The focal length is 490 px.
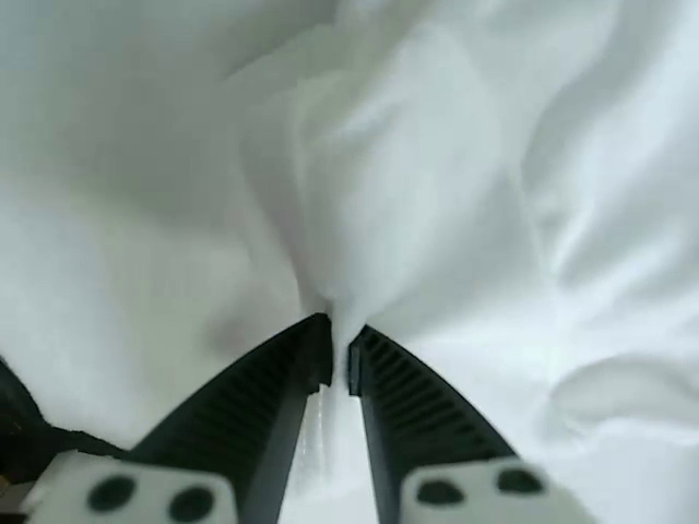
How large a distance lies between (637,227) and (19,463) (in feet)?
0.791

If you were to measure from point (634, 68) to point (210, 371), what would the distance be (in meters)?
0.151

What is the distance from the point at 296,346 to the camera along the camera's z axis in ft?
0.388

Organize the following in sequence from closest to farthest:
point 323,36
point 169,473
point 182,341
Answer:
point 169,473 → point 323,36 → point 182,341

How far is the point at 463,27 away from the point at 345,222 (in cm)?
5.4

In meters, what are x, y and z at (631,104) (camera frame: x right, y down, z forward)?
(0.064, -0.037, 0.117)

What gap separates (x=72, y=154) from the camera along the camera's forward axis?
0.434ft

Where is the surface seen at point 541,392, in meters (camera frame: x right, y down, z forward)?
(0.059, 0.042, 0.161)

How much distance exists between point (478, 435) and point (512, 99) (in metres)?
0.078

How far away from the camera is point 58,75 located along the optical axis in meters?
0.122

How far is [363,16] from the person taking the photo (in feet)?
0.363

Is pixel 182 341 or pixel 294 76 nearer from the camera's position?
pixel 294 76

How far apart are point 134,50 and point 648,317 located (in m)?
0.156

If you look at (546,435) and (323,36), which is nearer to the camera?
(323,36)

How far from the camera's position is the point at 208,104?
0.403 ft

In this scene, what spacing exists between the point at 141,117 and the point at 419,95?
0.230 feet

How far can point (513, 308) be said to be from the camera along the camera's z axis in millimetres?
145

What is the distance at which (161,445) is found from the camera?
0.280 feet

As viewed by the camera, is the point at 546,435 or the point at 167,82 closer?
the point at 167,82

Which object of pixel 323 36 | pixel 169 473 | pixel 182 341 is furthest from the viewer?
pixel 182 341

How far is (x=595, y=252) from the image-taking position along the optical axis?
0.136 meters

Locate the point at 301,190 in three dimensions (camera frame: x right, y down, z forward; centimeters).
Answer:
(-1.6, -1.9, 13.0)

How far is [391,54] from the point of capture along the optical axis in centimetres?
11.3
